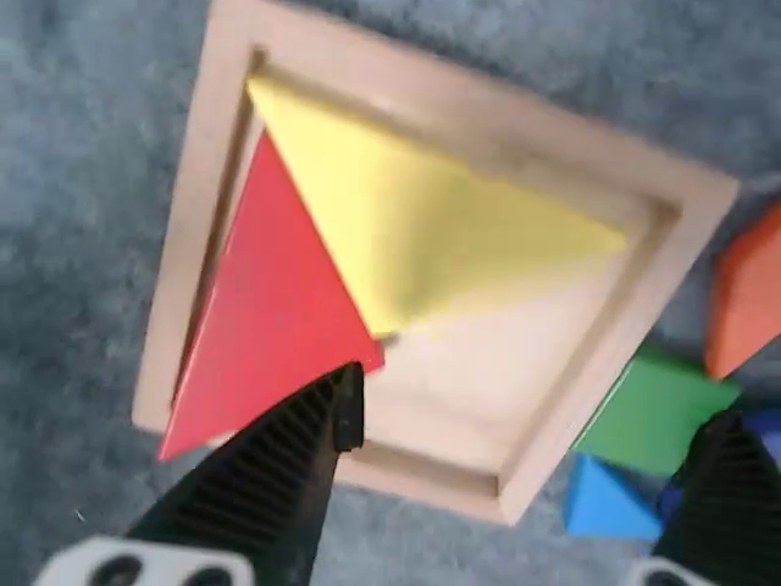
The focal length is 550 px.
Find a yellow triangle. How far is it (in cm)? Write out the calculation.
Location: (419, 231)
Opposite edges: (367, 323), (440, 153)
Span in the image = √((440 - 367)² + (323 - 153)²) = 185 px
Physical span ≈ 4.8 cm
Depth = focal length × physical span / span in the image = 550 × 4.8 / 185 = 14.3 cm
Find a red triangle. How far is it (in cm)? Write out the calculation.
Location: (281, 324)
Opposite edges: (209, 295), (381, 351)
Span in the image = √((381 - 209)² + (351 - 295)²) = 181 px
Physical span ≈ 4.7 cm
Depth = focal length × physical span / span in the image = 550 × 4.7 / 181 = 14.3 cm
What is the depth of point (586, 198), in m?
0.13
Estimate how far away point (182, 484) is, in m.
0.09
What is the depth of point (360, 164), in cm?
12.4
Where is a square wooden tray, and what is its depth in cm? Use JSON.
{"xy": [481, 399], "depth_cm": 16.1}
